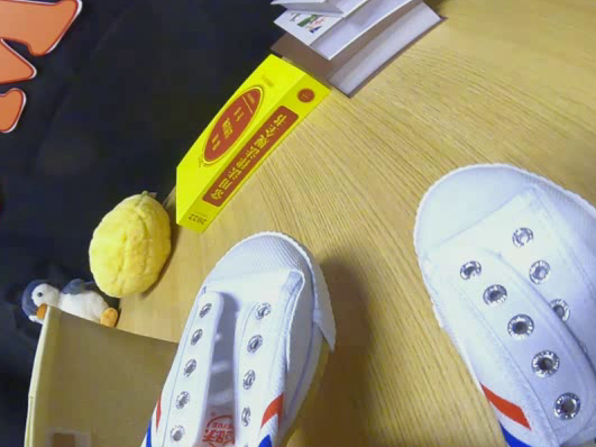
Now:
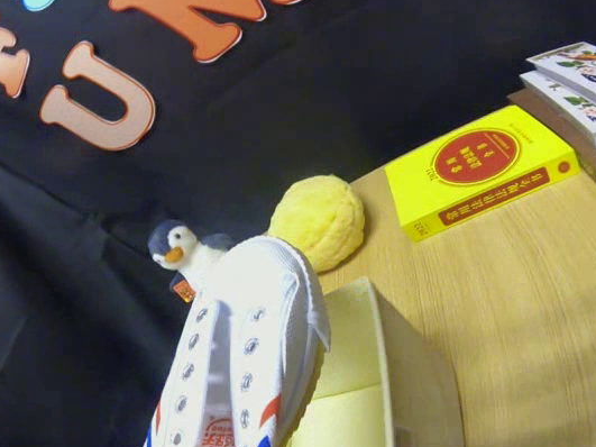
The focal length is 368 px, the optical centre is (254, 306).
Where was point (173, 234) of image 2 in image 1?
[35, 293]
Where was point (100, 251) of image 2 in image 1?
[13, 322]
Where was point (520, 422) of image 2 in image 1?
hidden
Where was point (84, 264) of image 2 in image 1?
[3, 336]
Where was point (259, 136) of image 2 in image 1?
[83, 177]
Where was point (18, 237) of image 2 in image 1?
out of view
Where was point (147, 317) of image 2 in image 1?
hidden
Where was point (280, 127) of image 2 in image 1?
[95, 163]
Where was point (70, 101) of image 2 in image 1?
out of view
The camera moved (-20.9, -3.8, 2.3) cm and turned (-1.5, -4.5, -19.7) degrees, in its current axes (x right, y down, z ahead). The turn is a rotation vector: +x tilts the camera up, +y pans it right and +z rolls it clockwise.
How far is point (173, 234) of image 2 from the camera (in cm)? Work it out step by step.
Match in image 1: (35, 293)
Lens distortion: too large to triangulate
Estimated depth: about 66.6 cm
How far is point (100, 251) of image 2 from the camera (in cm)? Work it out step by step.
Match in image 1: (13, 322)
Lens distortion: too large to triangulate
Estimated depth: about 107.2 cm
